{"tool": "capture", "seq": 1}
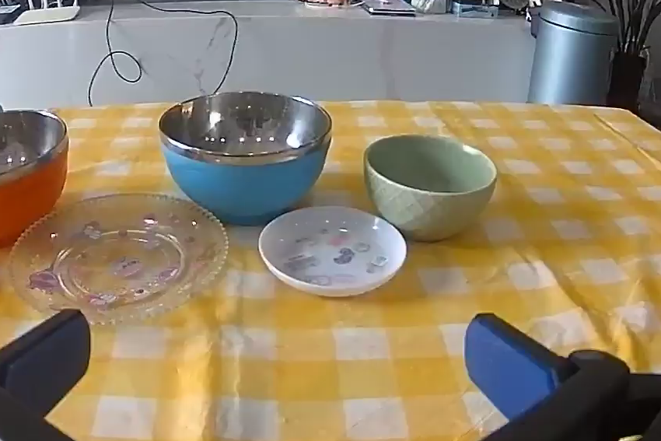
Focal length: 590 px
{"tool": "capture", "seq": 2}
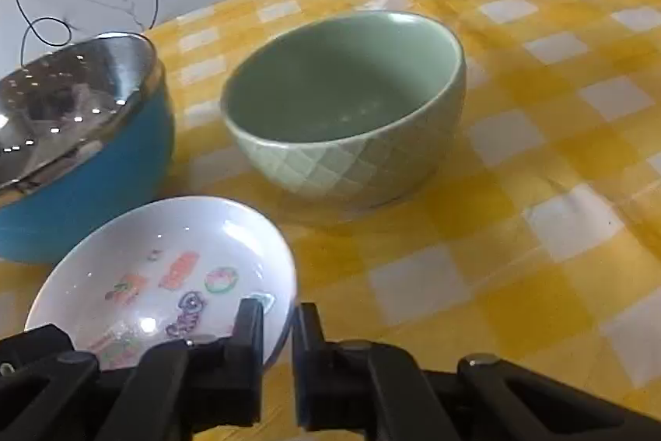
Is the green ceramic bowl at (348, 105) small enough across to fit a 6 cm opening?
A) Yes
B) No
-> B
